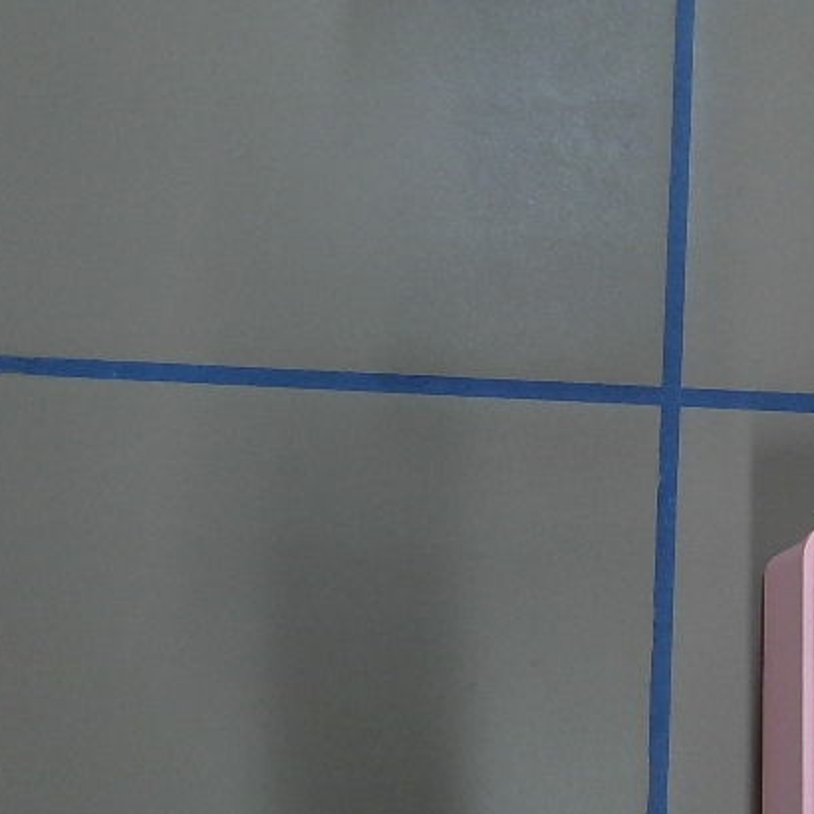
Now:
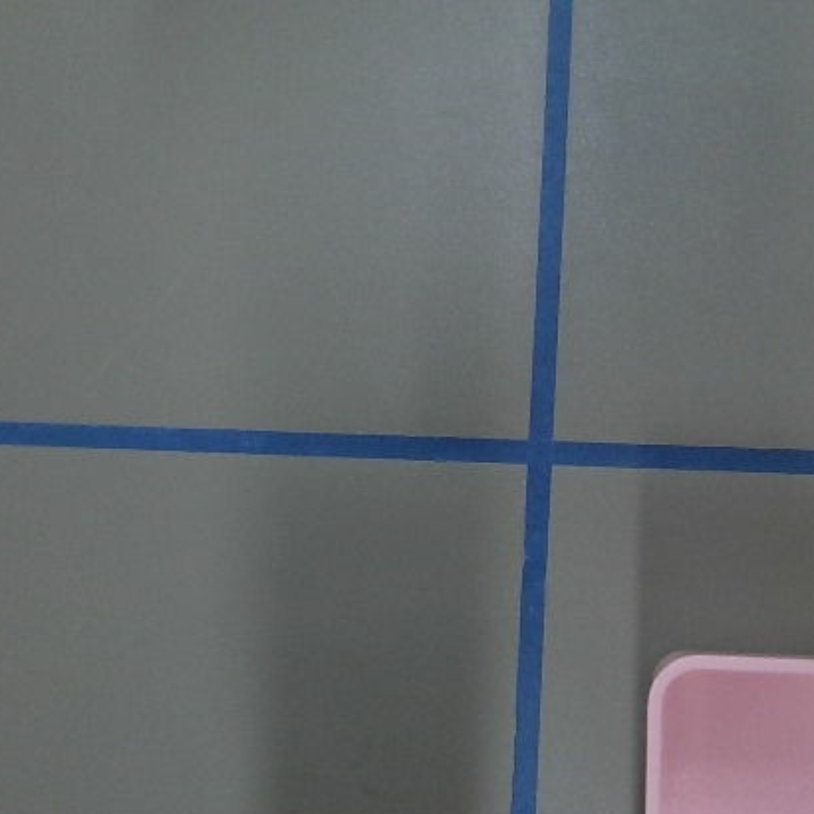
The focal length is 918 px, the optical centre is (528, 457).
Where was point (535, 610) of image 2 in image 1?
[668, 521]
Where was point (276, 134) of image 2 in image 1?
[454, 140]
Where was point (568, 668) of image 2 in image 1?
[696, 566]
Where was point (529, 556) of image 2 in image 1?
[663, 478]
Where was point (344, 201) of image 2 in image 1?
[510, 195]
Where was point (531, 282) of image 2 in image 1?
[662, 262]
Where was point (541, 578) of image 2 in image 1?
[673, 495]
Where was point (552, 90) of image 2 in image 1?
[677, 111]
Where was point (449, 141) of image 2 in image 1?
[595, 149]
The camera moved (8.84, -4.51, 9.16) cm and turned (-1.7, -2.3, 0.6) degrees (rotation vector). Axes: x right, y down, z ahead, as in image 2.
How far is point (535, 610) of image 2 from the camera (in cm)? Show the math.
In image 1: (668, 521)
Lens distortion: small
Corrected for the turn = (668, 521) rotated by (1.7, 2.3, -0.6) degrees = (706, 492)
Parallax in x = 706 - 535 = 171 px
Pixels from centre = 706 - 528 = 178 px
Depth = (focal length · move right - pixels from centre · move ahead) / parallax = (918 · 8.84 - 178 · 9.16) / 171 = (8115.12 - 1630.48) / 171 = 6484.64 / 171 = 37.9 cm
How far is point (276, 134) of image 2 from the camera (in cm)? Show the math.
In image 1: (454, 140)
Lens distortion: small
Corrected for the turn = (454, 140) rotated by (1.7, 2.3, -0.6) degrees = (487, 111)
Parallax in x = 487 - 276 = 211 px
Pixels from centre = 487 - 528 = -41 px
Depth = (focal length · move right - pixels from centre · move ahead) / parallax = (918 · 8.84 - (-41) · 9.16) / 211 = (8115.12 - (-375.56)) / 211 = 8490.68 / 211 = 40.2 cm
